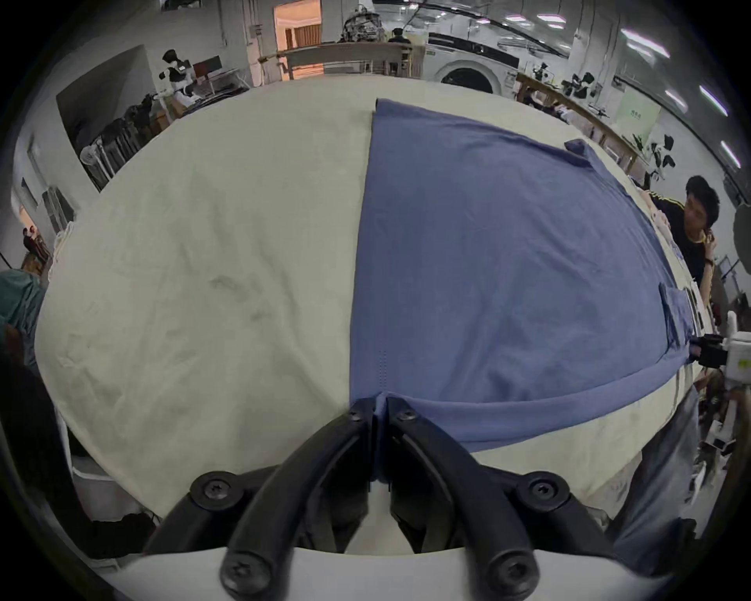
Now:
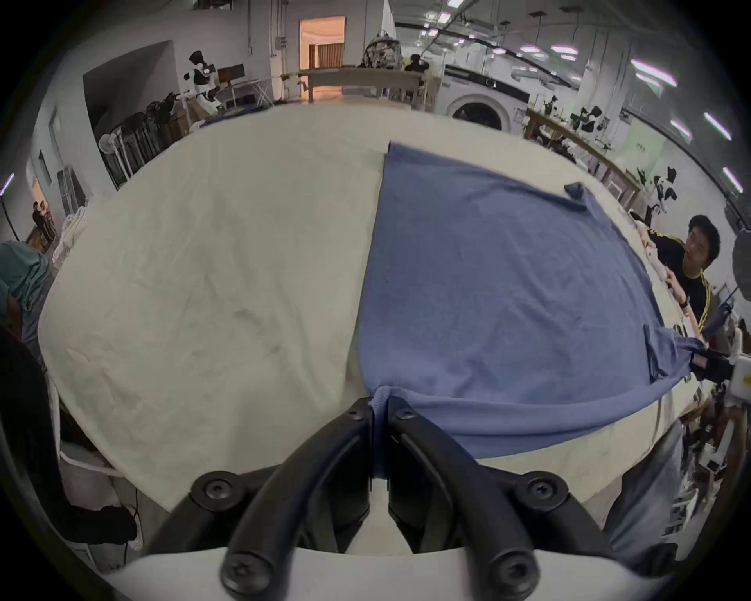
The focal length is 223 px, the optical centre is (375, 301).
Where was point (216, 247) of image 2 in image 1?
[200, 222]
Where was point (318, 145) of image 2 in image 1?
[302, 112]
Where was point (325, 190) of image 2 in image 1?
[311, 151]
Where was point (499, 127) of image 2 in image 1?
[490, 91]
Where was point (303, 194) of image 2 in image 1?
[288, 158]
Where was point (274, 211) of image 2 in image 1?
[258, 178]
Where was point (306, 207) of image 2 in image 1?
[291, 169]
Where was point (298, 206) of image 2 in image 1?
[283, 169]
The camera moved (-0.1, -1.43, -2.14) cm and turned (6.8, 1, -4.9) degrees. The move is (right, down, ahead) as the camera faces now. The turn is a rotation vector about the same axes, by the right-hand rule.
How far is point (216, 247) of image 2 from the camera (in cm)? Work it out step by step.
In image 1: (200, 222)
Lens distortion: too large to triangulate
Estimated depth ≈ 19.4 cm
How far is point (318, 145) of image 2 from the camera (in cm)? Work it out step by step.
In image 1: (302, 112)
Lens distortion: too large to triangulate
Estimated depth ≈ 34.2 cm
